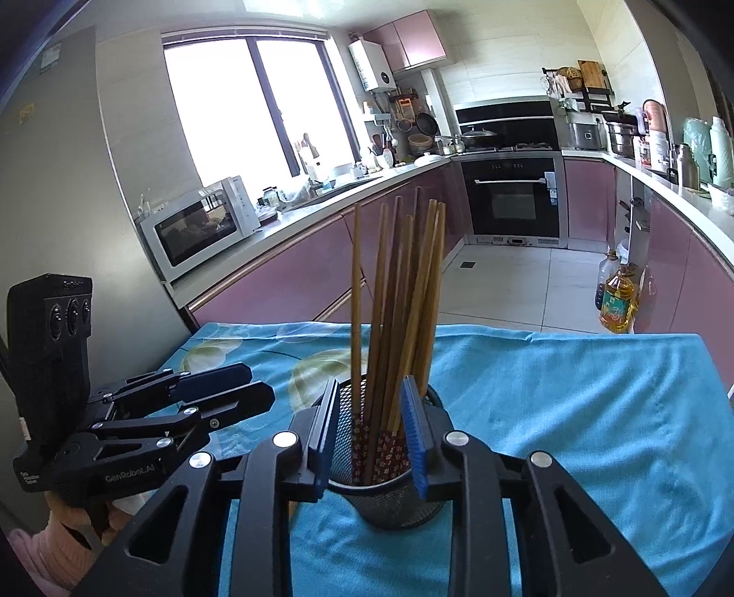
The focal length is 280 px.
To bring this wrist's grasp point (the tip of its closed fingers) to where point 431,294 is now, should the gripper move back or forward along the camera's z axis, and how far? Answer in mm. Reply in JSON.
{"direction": "forward", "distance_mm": 28}

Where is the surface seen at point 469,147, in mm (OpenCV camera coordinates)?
(864, -1465, 1995)

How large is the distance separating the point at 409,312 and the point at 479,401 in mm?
145

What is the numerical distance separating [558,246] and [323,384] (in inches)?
89.33

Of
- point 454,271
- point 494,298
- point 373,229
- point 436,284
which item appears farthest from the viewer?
point 454,271

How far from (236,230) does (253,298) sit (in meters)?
0.290

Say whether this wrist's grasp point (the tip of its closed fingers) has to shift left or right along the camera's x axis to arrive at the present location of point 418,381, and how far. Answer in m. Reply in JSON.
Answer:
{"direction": "right", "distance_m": 0.028}

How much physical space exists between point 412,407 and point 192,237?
1016mm

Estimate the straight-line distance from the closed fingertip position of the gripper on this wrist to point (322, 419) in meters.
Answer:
0.043

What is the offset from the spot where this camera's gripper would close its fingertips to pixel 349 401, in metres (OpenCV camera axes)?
(-0.014, 0.022, 0.062)

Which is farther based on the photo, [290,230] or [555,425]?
[290,230]

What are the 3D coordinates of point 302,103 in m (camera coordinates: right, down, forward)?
(-0.501, -1.616, 1.625)

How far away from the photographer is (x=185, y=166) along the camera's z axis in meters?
1.010

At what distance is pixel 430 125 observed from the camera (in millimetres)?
2233

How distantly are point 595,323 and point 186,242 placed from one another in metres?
1.896

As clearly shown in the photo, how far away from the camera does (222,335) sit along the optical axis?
533 mm

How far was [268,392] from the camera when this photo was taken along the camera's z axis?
148 mm

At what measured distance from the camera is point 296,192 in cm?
147.7

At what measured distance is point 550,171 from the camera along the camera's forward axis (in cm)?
152.7

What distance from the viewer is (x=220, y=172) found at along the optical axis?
126.3 cm

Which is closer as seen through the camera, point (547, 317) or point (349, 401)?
point (349, 401)

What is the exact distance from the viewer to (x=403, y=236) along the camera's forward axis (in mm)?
172

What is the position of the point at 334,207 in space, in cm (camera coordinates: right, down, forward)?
(-14.2, -45.4, 109.2)

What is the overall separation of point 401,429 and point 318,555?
136 mm

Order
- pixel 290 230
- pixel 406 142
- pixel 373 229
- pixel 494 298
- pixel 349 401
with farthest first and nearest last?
1. pixel 406 142
2. pixel 494 298
3. pixel 373 229
4. pixel 290 230
5. pixel 349 401

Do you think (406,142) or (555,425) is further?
(406,142)

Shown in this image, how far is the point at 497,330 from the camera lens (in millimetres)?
310
